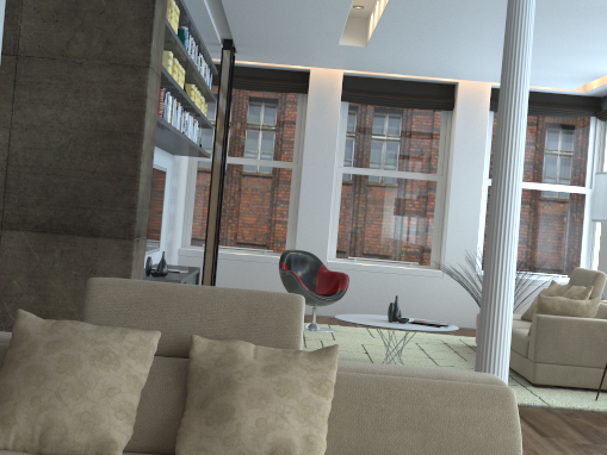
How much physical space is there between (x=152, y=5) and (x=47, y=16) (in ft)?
2.00

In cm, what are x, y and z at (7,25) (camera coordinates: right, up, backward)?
(-171, 117, -606)

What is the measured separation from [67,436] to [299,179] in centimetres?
991

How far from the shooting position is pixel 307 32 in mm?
10255

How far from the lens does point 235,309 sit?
12.4 ft

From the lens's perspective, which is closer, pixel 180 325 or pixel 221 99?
pixel 180 325

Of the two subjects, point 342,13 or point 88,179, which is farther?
point 342,13

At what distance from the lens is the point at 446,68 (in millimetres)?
11852

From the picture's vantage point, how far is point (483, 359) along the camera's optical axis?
5.85 m

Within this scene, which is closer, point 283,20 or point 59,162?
point 59,162

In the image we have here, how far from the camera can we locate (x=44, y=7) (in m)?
6.06

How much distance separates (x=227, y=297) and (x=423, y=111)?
981 cm

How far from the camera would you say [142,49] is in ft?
19.9

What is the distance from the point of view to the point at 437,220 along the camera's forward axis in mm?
13247

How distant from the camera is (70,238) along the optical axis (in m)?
6.09

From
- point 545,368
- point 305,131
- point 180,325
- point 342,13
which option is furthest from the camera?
point 305,131

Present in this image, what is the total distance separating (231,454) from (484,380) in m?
1.00

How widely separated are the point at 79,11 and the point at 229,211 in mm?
7225

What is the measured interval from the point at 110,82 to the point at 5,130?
67 cm

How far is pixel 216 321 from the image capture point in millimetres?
3754

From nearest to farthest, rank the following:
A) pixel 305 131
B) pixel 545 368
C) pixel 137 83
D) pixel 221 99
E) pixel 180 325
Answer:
pixel 180 325 < pixel 137 83 < pixel 545 368 < pixel 221 99 < pixel 305 131

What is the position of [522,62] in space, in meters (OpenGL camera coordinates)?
(1.21, 0.91, -5.82)

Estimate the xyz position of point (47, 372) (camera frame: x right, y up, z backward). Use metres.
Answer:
(-0.84, -0.47, -3.48)
